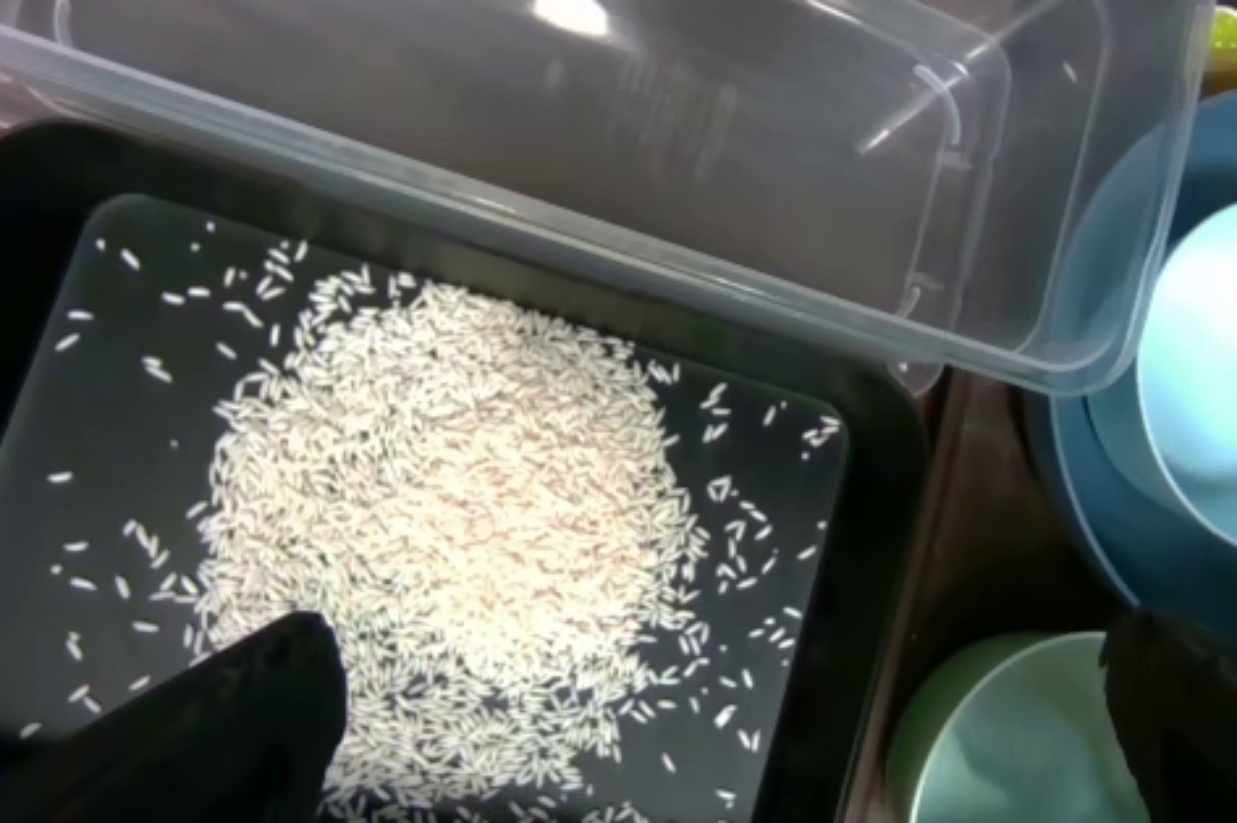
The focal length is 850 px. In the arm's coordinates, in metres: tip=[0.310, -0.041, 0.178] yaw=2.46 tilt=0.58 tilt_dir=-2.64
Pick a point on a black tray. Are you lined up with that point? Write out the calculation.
Black tray: pixel (35, 184)
Spot straight below the gripper: (578, 500)
Gap right in the picture ≈ -0.151 m
Gap up in the picture ≈ 0.090 m
Picture right, in the arm's axes = (cos(yaw), sin(yaw)) = (cos(2.46), sin(2.46)) = (-0.777, 0.630)
Picture up, in the arm's axes = (-sin(yaw), cos(yaw)) = (-0.630, -0.777)
Move = gap right × picture right + gap up × picture up = -0.151 × (-0.777, 0.630) + 0.090 × (-0.630, -0.777) = (0.061, -0.165) m
Goal = tip + move = (0.310, -0.041) + (0.061, -0.165) = (0.371, -0.206) m
Length of the move = √(0.061² + (-0.165)²) = 0.176 m
Lined up (within 0.02 m)? 0.176 ≥ 0.02, so no
